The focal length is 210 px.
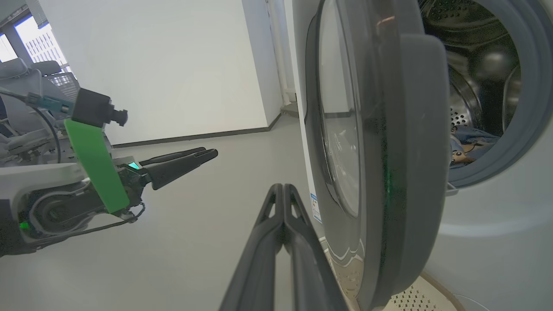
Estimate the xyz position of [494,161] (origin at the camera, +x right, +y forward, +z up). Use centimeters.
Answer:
(28.5, 25.9, -1.0)

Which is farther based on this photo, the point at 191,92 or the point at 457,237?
the point at 191,92

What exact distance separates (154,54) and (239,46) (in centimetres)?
75.5

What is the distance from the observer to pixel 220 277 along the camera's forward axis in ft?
1.917

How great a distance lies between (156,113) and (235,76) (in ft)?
2.792

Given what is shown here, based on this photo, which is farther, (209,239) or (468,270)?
(209,239)

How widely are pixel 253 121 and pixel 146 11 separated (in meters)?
1.198

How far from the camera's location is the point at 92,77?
1801 millimetres

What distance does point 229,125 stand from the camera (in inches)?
72.97

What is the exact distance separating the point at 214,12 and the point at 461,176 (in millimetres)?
1827

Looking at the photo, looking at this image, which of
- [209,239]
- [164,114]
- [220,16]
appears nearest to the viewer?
[209,239]

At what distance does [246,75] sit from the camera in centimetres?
167.9

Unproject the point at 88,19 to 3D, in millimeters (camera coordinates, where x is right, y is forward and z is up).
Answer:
(-1524, 1614, 1104)

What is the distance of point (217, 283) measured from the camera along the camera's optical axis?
569mm

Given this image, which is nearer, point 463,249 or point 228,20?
point 463,249

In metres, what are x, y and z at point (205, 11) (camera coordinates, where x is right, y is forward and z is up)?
(-0.527, 1.558, 1.082)

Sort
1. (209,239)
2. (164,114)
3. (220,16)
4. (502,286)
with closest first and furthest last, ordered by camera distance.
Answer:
(502,286)
(209,239)
(220,16)
(164,114)

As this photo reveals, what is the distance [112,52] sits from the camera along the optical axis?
5.677 ft

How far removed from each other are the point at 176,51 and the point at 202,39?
25.1cm

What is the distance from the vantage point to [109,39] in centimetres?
168.8

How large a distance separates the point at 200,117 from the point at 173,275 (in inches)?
59.30

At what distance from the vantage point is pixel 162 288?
590mm

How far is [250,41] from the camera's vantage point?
1.567 metres
